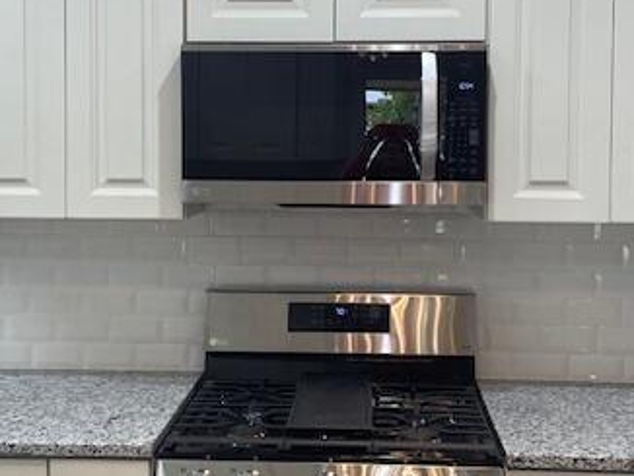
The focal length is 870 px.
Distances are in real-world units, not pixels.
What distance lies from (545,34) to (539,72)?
93 mm

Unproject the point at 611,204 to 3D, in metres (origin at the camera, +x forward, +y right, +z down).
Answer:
(2.09, 0.71, -0.08)

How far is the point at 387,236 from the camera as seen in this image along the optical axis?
2432 mm

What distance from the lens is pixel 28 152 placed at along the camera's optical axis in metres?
2.17

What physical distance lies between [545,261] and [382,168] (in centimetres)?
64

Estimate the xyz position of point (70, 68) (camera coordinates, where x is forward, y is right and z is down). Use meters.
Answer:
(2.14, -0.61, -0.42)

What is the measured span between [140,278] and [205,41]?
74cm

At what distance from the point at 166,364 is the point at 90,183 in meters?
0.61

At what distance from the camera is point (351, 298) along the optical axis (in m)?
2.37

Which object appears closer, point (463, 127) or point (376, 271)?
point (463, 127)

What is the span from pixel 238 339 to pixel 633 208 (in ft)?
3.53

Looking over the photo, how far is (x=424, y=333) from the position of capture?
2.36 m

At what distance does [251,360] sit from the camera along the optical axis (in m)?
2.41

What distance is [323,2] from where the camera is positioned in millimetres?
2075

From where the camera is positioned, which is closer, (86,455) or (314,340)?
(86,455)

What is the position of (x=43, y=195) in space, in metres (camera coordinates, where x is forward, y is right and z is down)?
(2.18, -0.68, -0.11)

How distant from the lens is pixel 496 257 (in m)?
2.42

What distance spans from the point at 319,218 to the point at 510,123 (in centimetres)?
62

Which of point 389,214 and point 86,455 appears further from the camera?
point 389,214

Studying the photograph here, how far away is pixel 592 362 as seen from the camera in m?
2.42

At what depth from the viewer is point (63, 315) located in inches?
99.1
